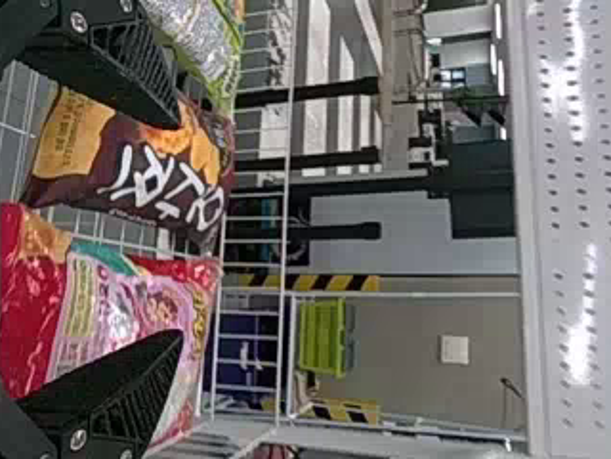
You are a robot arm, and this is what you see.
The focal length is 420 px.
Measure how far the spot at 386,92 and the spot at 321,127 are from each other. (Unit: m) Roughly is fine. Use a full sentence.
The distance from the spot at 386,92 to the spot at 321,127 is 3.1 meters.
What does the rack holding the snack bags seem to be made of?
White metal wire
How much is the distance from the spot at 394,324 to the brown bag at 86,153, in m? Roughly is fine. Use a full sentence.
The real-world distance between the spot at 394,324 and the brown bag at 86,153 is approximately 1.9 meters.
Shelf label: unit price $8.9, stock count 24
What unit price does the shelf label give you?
$8.9
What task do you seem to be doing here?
You seem to be picking up or placing a snack bag at a wire rack.
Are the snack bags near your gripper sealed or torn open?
The snack bags look sealed.
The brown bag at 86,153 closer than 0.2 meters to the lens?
Nope
